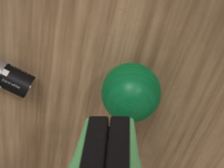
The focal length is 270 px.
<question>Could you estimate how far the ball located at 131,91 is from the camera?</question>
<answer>16.7 centimetres</answer>
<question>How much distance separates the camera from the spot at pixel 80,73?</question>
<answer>20.8 centimetres</answer>
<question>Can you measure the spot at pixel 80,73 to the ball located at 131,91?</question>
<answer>5.6 centimetres</answer>
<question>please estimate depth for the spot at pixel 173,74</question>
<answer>20.2 centimetres</answer>
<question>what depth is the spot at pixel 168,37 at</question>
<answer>18.6 centimetres</answer>
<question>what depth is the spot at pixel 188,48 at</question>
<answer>19.0 centimetres</answer>
